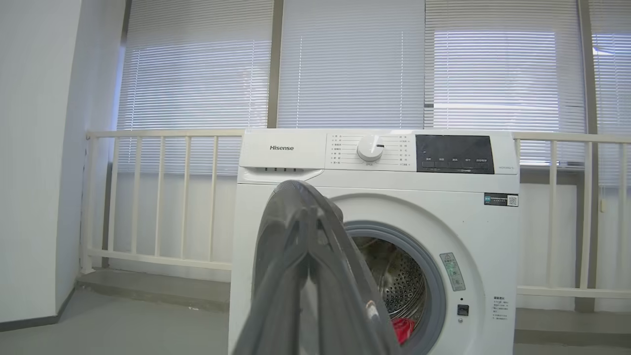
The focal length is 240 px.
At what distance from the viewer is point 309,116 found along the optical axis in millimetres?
1327

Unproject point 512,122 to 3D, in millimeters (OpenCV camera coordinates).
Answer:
(982, -242, 1162)

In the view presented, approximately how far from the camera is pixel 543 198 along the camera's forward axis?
1124 mm

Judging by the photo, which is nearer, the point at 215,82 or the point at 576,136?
the point at 576,136

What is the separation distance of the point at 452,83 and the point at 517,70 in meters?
0.320

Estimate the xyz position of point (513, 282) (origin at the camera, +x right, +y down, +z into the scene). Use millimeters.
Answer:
(372, 208, 434)

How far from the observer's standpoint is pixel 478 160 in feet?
1.545

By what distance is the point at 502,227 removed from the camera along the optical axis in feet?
1.452

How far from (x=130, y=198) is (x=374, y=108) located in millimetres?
1422

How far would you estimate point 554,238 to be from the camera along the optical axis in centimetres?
109.0

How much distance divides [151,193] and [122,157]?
11.98 inches

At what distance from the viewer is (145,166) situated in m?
1.316

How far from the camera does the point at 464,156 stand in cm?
47.8

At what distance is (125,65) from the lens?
4.951ft

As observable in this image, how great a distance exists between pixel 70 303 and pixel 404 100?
1981mm

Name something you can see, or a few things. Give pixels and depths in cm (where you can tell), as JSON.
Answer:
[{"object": "washing machine", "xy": [276, 206]}, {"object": "white railing", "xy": [157, 197], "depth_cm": 128.2}]
